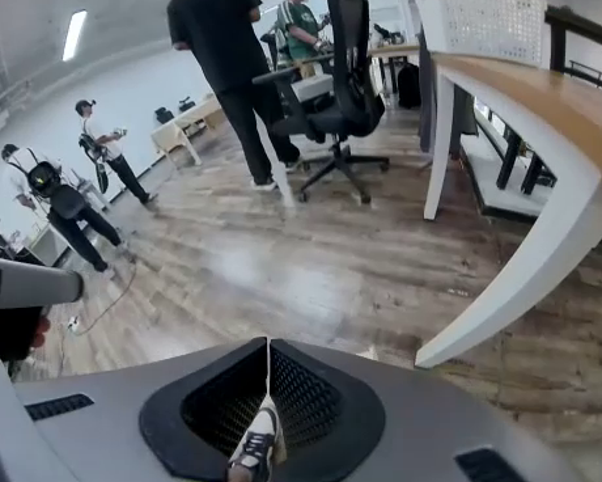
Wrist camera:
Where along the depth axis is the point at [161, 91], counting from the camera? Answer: about 332.7 cm
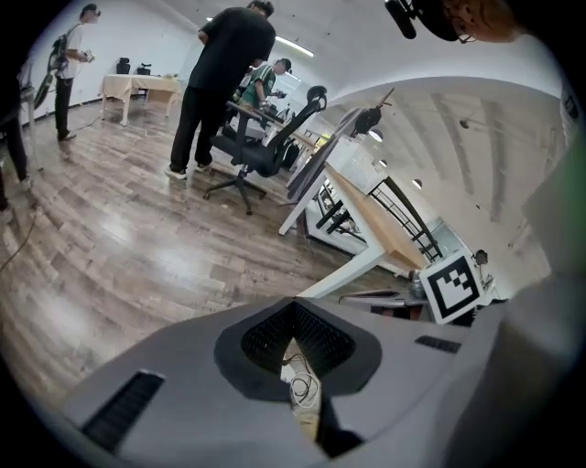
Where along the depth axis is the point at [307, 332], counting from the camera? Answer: about 8.5 cm
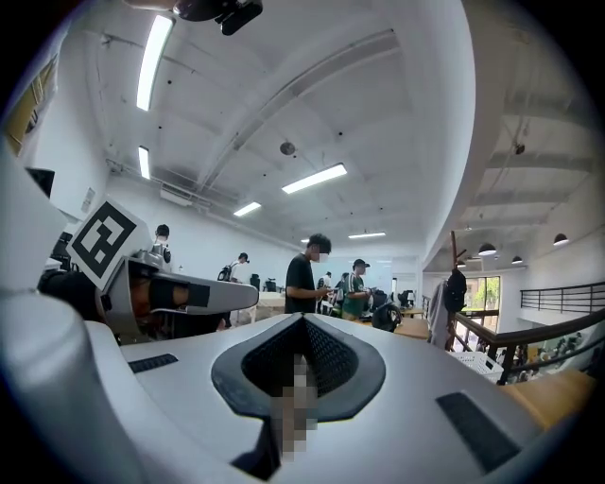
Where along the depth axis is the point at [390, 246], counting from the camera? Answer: about 490.7 cm
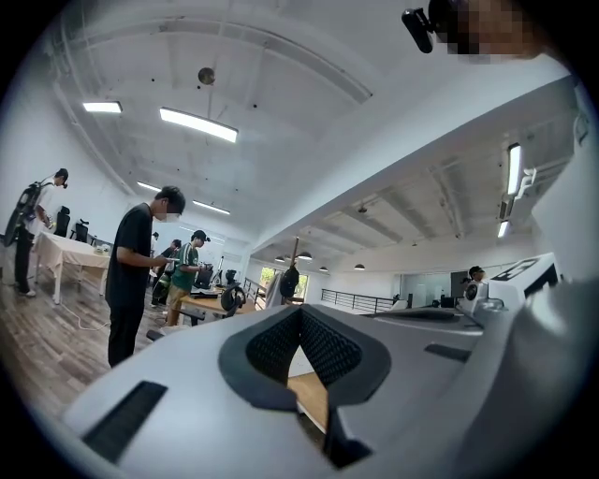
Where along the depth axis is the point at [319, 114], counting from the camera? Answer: about 181.1 cm
